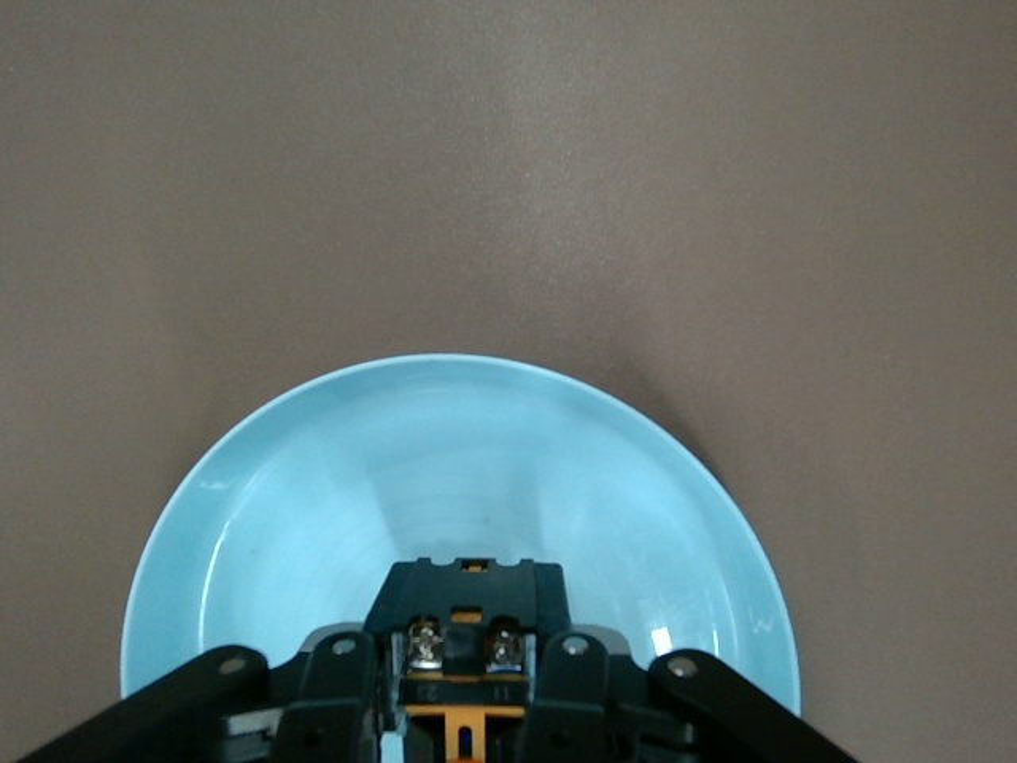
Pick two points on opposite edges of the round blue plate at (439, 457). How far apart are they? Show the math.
True size ~ 16.1 cm
Edge pixels: (160, 521), (754, 536)
Apparent size = sqrt((754 - 160)**2 + (536 - 521)**2) = 594 px
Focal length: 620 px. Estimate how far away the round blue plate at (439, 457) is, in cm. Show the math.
Depth = focal length * true size / apparent size = 620 * 16.1 / 594 = 16.8 cm
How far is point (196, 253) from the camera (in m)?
0.185
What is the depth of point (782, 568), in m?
0.178
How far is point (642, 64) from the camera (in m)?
0.174
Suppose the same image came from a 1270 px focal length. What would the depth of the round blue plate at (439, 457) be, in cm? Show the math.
Depth = focal length * true size / apparent size = 1270 * 16.1 / 594 = 34.4 cm
